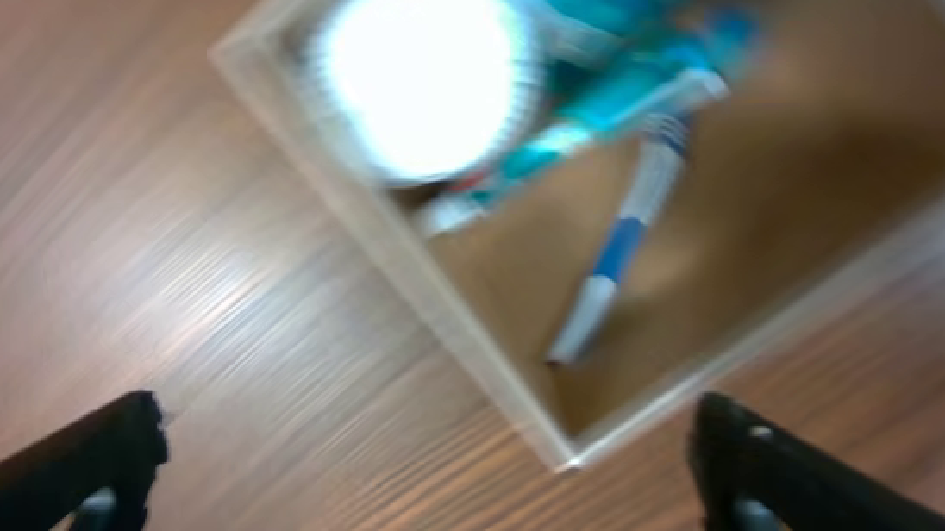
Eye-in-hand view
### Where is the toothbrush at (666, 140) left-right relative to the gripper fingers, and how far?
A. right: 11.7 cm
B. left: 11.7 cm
A. right: 11.7 cm

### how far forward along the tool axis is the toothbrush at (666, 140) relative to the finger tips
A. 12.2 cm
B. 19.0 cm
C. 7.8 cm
B. 19.0 cm

